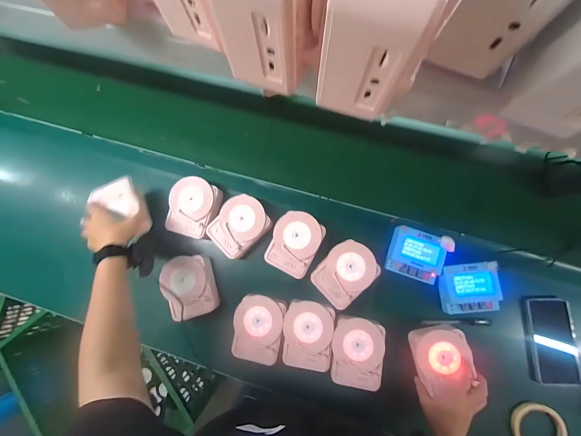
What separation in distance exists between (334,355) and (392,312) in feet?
0.531

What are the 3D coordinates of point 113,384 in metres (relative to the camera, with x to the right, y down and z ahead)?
(-0.230, 0.216, 0.351)

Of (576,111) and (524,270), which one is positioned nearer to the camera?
(576,111)

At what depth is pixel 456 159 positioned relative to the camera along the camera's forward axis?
2.285ft

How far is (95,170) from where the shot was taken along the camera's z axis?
3.522ft

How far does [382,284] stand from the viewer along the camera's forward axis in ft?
2.005

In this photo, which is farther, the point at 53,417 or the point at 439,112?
the point at 53,417

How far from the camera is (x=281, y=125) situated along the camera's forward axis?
90.6 centimetres

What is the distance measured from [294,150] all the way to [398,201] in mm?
383

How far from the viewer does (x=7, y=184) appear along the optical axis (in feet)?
2.787

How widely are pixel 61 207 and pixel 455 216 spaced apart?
1380 mm

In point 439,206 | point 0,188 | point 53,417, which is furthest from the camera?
point 53,417

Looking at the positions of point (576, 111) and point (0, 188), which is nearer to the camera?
point (576, 111)

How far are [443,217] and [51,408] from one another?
67.24 inches

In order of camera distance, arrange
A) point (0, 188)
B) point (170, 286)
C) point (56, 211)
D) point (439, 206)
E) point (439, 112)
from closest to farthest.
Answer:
point (439, 112) → point (170, 286) → point (439, 206) → point (0, 188) → point (56, 211)

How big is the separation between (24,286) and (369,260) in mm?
1333

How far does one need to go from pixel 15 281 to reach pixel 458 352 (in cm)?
147.0

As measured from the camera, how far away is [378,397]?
600 millimetres

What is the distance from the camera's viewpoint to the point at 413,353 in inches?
22.07

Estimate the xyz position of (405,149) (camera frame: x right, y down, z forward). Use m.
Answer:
(0.333, -0.201, 0.791)

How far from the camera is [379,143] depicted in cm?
83.7

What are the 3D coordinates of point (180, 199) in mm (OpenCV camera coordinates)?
(-250, -42, 607)

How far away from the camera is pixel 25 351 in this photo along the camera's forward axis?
1.042m
